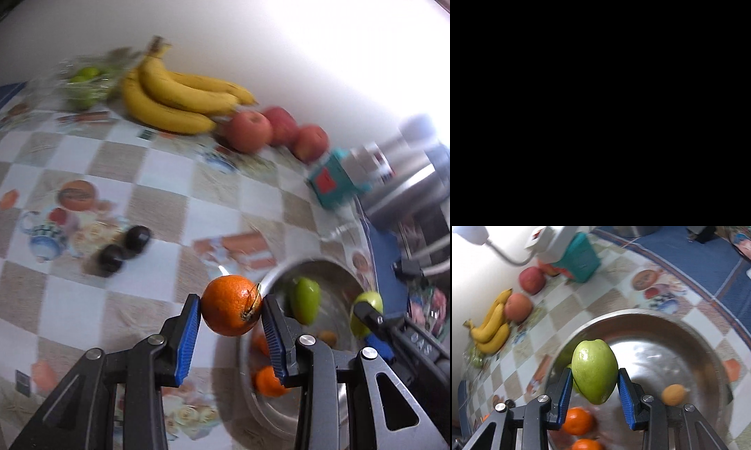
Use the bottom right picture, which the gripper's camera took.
What is the longest measurement of the pointed green fruit at <594, 370>?
(A) 24 cm
(B) 5 cm
(C) 11 cm
=> B
What would you say the width of the pointed green fruit at <594, 370> is?
(A) 4 cm
(B) 6 cm
=> A
